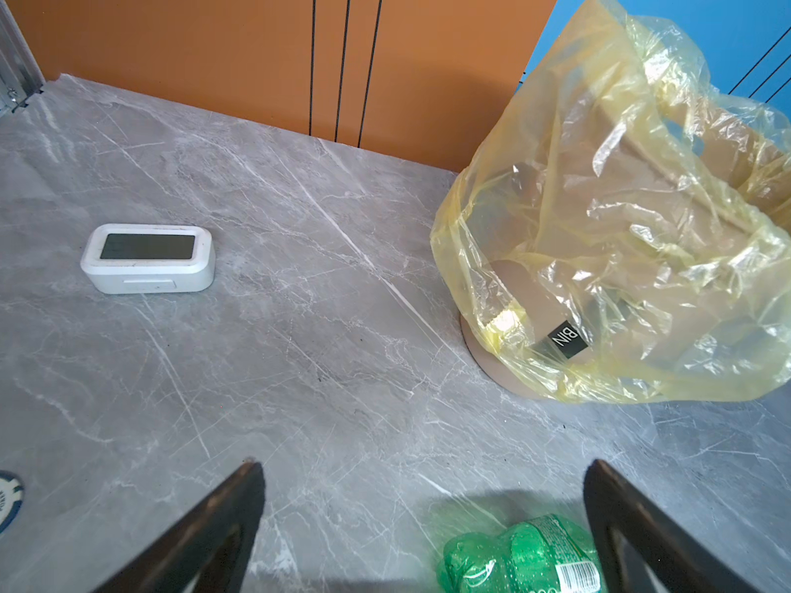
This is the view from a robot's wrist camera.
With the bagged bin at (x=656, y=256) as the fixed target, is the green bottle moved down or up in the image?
Up
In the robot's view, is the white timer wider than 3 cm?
Yes
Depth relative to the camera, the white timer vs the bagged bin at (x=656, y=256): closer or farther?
Farther
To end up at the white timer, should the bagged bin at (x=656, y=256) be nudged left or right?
Left
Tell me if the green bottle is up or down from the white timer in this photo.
Down
